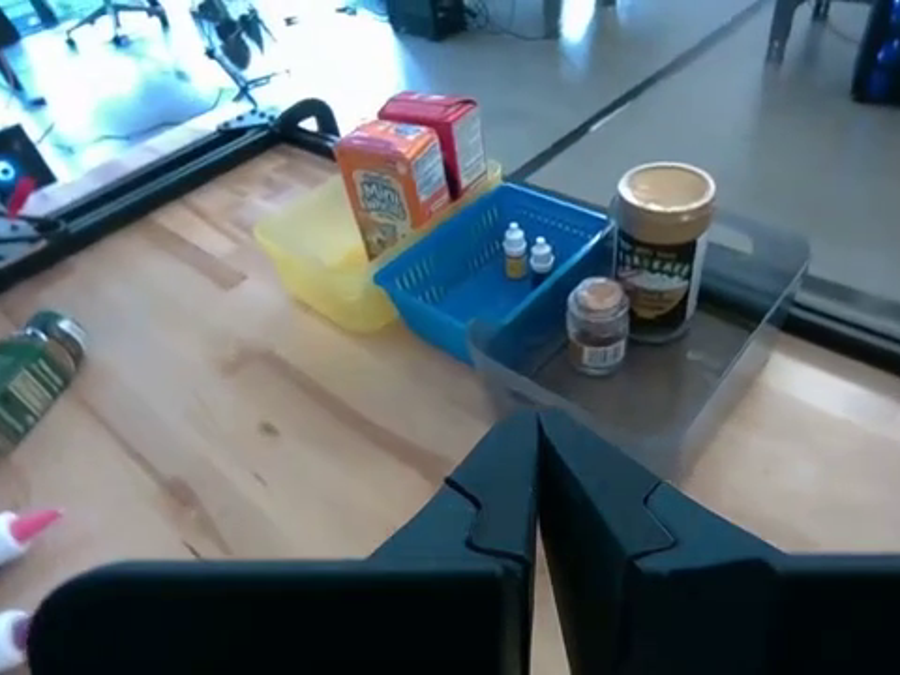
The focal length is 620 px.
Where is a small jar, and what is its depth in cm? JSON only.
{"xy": [597, 302], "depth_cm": 38.7}
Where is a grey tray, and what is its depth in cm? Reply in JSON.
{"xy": [655, 405], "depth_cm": 40.1}
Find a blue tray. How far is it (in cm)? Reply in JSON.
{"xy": [447, 284], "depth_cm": 49.5}
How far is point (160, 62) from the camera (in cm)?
356.2
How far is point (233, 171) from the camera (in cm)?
71.0
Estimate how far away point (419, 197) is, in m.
0.456
